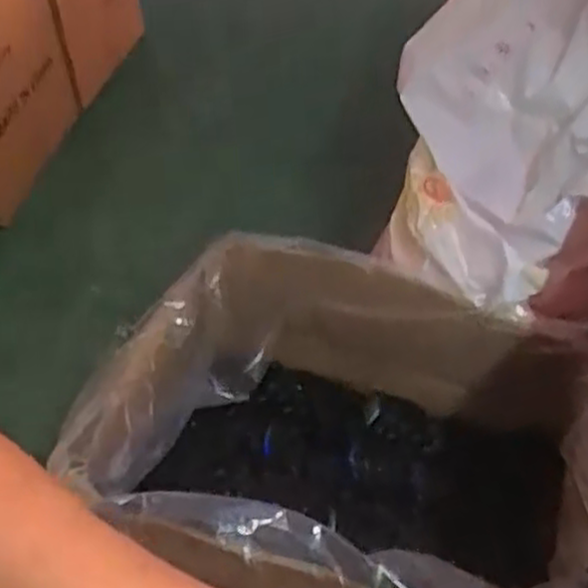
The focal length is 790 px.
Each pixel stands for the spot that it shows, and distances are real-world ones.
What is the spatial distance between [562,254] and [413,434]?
29.5cm

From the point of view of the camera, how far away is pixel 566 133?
90.4 centimetres

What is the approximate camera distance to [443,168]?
102.9cm

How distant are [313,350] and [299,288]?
0.426 ft

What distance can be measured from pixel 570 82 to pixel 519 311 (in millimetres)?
272

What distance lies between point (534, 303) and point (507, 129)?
217mm

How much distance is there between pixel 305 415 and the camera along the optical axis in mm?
1112

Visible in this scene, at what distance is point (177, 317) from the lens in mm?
882

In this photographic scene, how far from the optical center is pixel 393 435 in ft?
3.43

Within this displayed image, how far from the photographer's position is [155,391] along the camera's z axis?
0.86 meters

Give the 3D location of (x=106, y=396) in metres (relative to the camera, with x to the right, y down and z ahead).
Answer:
(-0.188, 0.103, 0.801)

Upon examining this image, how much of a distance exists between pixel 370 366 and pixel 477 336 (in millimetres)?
201

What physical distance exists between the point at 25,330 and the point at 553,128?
41.62 inches

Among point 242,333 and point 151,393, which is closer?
point 151,393

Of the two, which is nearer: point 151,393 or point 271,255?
point 151,393

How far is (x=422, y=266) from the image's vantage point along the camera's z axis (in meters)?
0.98

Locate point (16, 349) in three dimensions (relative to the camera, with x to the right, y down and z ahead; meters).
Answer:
(-0.536, 0.108, 1.541)

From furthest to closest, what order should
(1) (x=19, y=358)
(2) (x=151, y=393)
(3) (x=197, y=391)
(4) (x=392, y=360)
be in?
(1) (x=19, y=358) → (4) (x=392, y=360) → (3) (x=197, y=391) → (2) (x=151, y=393)

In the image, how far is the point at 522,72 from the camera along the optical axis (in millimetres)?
976

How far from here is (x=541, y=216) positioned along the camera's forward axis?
90.3 cm

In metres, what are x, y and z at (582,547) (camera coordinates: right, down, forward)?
(0.257, 0.226, 0.697)

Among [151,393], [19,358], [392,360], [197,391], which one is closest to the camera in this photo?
[151,393]
